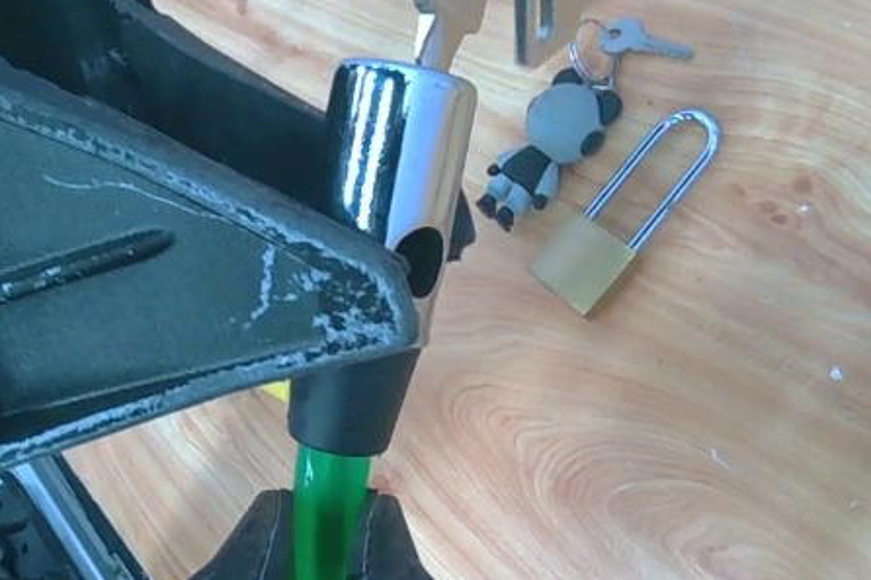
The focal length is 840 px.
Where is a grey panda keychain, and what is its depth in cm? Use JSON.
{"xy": [573, 110], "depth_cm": 28.6}
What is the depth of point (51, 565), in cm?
44.5
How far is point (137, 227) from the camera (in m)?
0.114
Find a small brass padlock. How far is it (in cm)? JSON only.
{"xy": [584, 260], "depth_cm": 27.7}
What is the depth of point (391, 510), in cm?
13.0
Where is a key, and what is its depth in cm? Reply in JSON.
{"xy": [623, 38], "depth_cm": 29.1}
